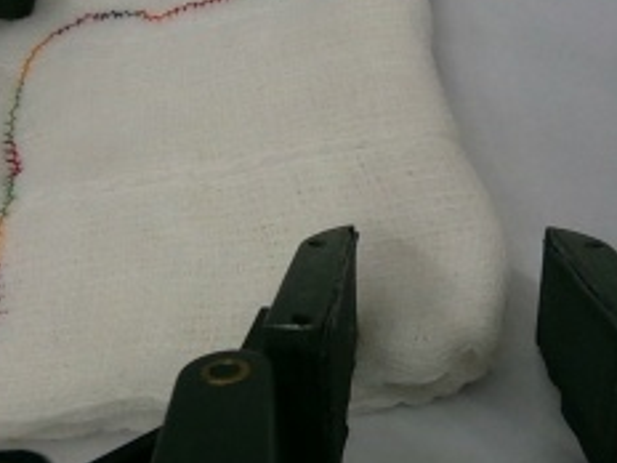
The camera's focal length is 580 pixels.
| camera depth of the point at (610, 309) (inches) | 2.6 |
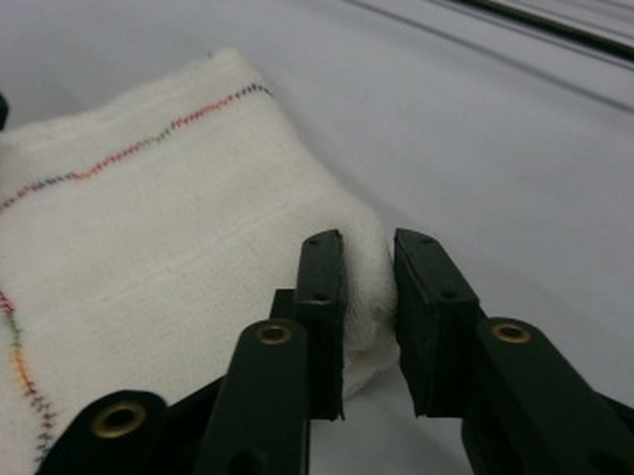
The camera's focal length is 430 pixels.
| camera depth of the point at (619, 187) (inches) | 5.3 |
